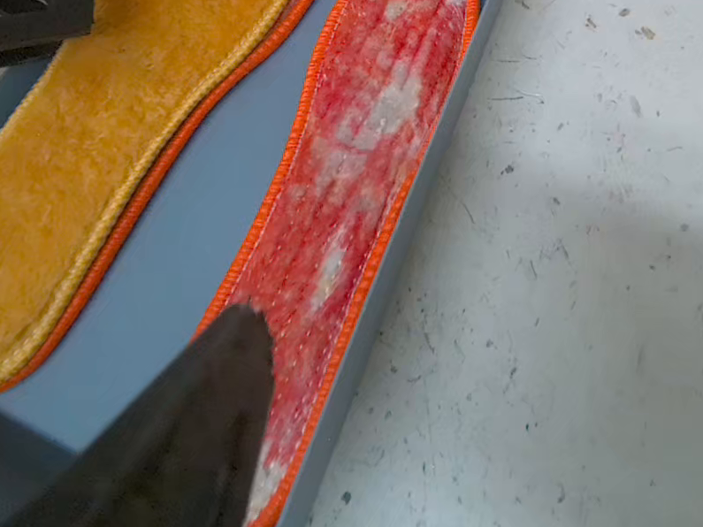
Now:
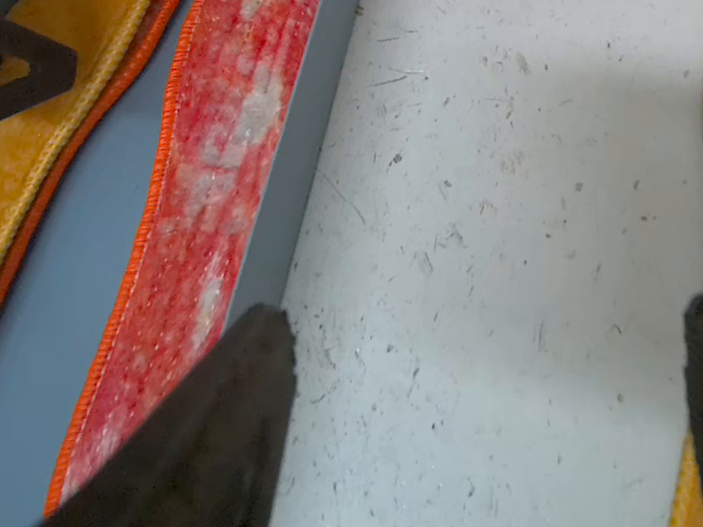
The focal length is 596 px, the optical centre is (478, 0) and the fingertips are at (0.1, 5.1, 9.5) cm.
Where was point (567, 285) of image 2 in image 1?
[667, 316]
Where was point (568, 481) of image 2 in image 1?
[660, 506]
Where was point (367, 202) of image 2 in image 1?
[477, 203]
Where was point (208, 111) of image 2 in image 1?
[346, 95]
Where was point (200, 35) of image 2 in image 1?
[345, 26]
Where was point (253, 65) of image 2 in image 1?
[392, 63]
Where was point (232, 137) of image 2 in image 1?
[367, 122]
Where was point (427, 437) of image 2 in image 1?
[520, 436]
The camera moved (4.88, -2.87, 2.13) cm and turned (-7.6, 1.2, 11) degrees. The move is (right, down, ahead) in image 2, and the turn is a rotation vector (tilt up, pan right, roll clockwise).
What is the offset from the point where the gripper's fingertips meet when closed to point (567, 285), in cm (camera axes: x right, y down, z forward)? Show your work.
Match in image 1: (667, 316)
Lens distortion: small
Without the rotation = (667, 316) rotated by (7.6, -1.2, -11) degrees = (690, 182)
Shift in x = 690 - 567 = 123 px
Pixels from centre = 690 - 478 = 212 px
Depth = (focal length × move right - pixels from centre × move ahead) / shift = (596 × 4.88 - 212 × 2.13) / 123 = (2908.48 - 451.56) / 123 = 2456.92 / 123 = 20.0 cm
Right of the camera ≈ 3.0 cm
Down from the camera ≈ 8.9 cm
From the fingertips = (right, down, depth) - fingertips = (3.0, 8.9, 20.0) - (0.1, 5.1, 9.5) = (2.9, 3.8, 10.5) cm
If I closed now, would that point be between the fingertips? no
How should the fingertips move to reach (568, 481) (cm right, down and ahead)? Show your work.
Match in image 1: (660, 506)
Lens distortion: small
Without the rotation = (660, 506) rotated by (7.6, -1.2, -11) degrees = (708, 344)
Shift in x = 708 - 568 = 140 px
Pixels from centre = 708 - 478 = 230 px
Depth = (focal length × move right - pixels from centre × move ahead) / shift = (596 × 4.88 - 230 × 2.13) / 140 = (2908.48 - 489.9) / 140 = 2418.58 / 140 = 17.3 cm
Right of the camera ≈ 2.6 cm
Down from the camera ≈ 13.1 cm
From the fingertips = (right, down, depth) - fingertips = (2.6, 13.1, 17.3) - (0.1, 5.1, 9.5) = (2.5, 8.0, 7.8) cm
If I closed now, would that point be between the fingertips? no
